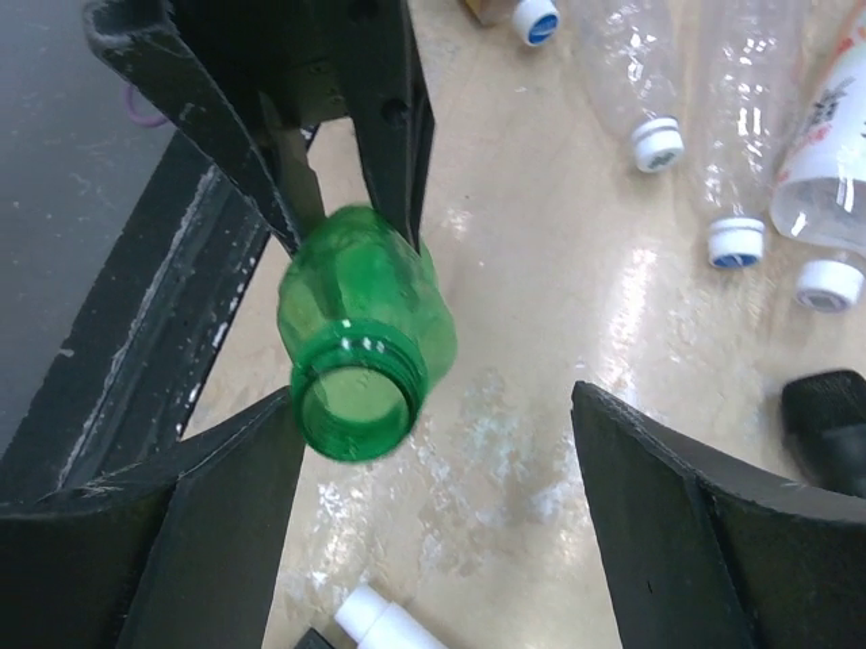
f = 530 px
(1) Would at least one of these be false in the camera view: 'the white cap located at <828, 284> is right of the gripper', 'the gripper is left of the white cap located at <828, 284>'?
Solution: no
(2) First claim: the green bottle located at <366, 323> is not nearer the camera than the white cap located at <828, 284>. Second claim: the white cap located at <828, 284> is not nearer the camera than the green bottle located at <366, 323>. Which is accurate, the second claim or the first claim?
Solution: the second claim
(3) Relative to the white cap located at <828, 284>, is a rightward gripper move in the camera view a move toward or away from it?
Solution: toward
